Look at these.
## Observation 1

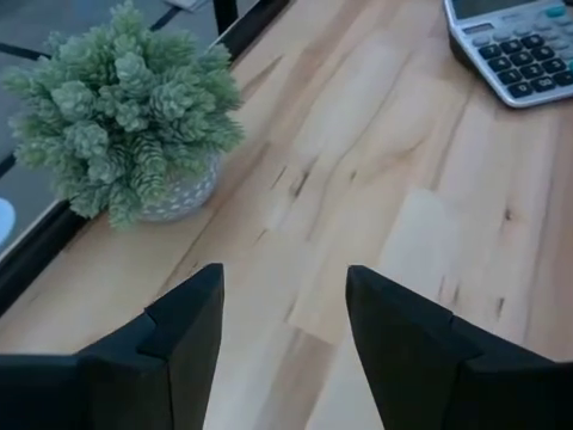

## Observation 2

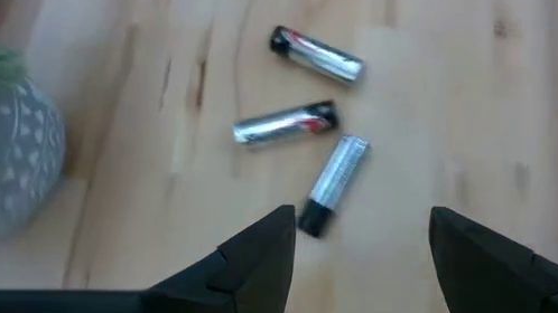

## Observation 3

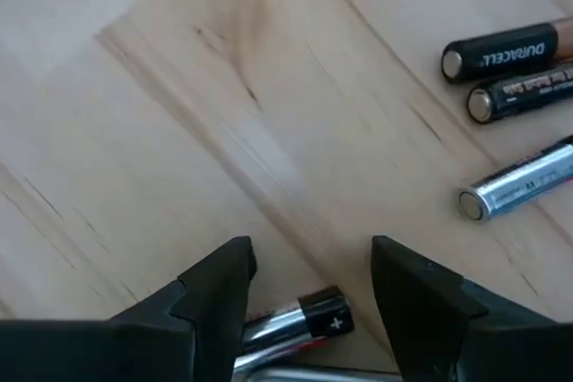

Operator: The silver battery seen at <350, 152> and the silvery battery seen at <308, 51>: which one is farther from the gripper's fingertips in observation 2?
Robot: silvery battery
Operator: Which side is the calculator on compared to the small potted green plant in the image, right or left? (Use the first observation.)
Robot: right
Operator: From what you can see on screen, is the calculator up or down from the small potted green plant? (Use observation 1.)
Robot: up
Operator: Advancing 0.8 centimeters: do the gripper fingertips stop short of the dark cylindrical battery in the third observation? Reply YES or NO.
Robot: YES
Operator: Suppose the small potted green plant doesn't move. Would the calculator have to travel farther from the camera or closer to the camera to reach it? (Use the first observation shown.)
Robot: closer
